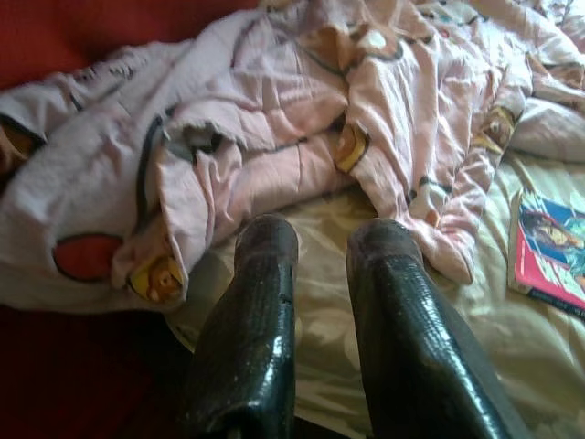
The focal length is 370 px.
Question: Which object lies further away from the lens, the surface at column 420, row 132 or the surface at column 532, row 401?
Answer: the surface at column 420, row 132

Question: Of the surface at column 26, row 48 and the surface at column 558, row 270, which has the smaller depth?
Answer: the surface at column 26, row 48

Question: What's the range from the camera to the surface at column 559, row 413 in cm?
Answer: ~33.2cm

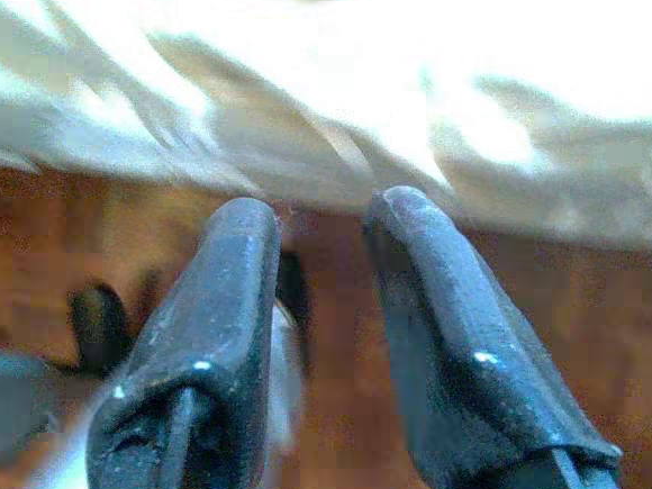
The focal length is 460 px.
Question: Which object lies further away from the lens, the surface at column 508, row 310 or the surface at column 460, row 154?
Answer: the surface at column 460, row 154

Question: Of the surface at column 477, row 27 and the surface at column 232, row 460, which has the smaller depth?
Answer: the surface at column 232, row 460

Question: What's the range from the camera to the surface at column 442, row 89 in cm?
Answer: ~22.9cm

